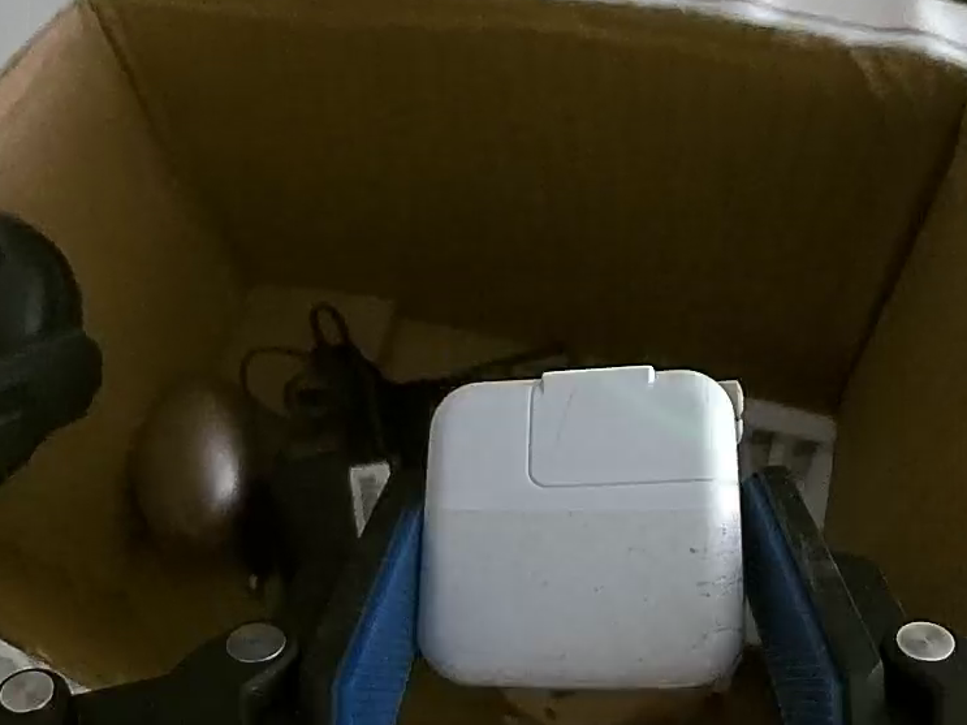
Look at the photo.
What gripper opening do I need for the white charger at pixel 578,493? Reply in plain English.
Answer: About 41 millimeters across.
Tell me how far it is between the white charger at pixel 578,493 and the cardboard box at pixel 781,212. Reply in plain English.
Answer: ~107 millimeters
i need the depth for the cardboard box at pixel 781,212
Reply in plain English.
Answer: I'd estimate 187 millimeters.
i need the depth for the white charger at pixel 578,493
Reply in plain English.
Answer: The white charger at pixel 578,493 sits about 101 millimeters away.
